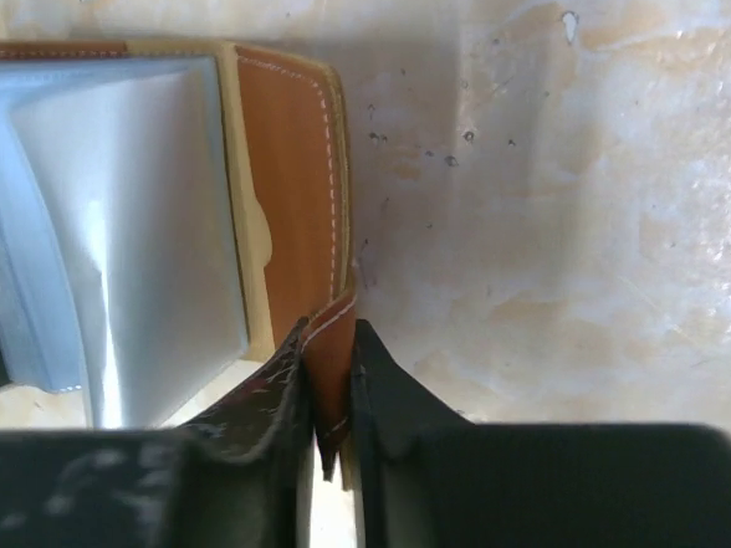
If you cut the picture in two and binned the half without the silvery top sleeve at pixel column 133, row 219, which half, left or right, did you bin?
right
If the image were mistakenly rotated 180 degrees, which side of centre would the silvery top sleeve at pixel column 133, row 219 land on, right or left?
right
